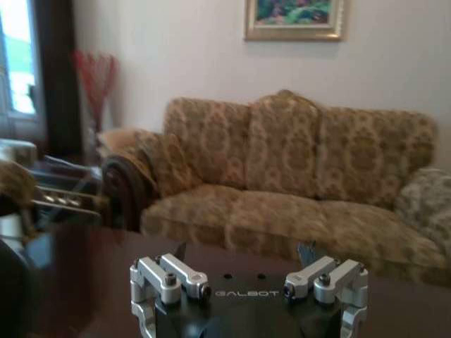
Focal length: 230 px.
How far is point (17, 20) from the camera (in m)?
2.166
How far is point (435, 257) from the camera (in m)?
1.075
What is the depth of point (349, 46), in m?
1.882
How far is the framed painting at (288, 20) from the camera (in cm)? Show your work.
Real span ≈ 80.7 cm
Edges: (246, 20), (344, 20)
Span in the image = 344 − 246 = 98 px
Distance = focal length × real span / span in the image = 230 × 80.7 / 98 = 189.4 cm
